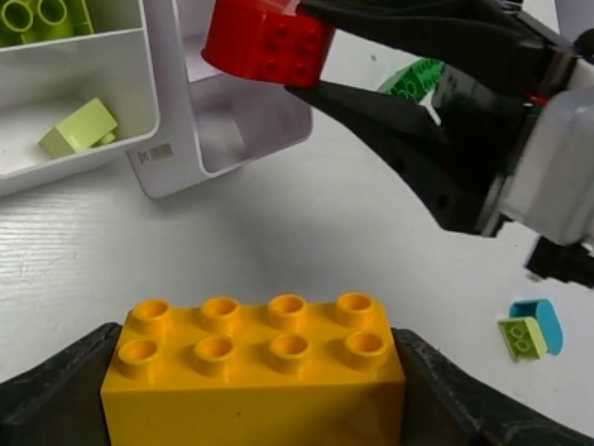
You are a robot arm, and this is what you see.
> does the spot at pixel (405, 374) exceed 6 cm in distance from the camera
Yep
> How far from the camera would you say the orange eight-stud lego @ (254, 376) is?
11.6 cm
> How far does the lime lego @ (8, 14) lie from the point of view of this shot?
26.7 cm
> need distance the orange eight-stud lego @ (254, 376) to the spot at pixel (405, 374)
3.2 cm
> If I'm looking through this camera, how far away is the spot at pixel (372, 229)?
51.6 cm
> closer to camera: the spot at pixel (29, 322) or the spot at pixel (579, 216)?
The spot at pixel (579, 216)
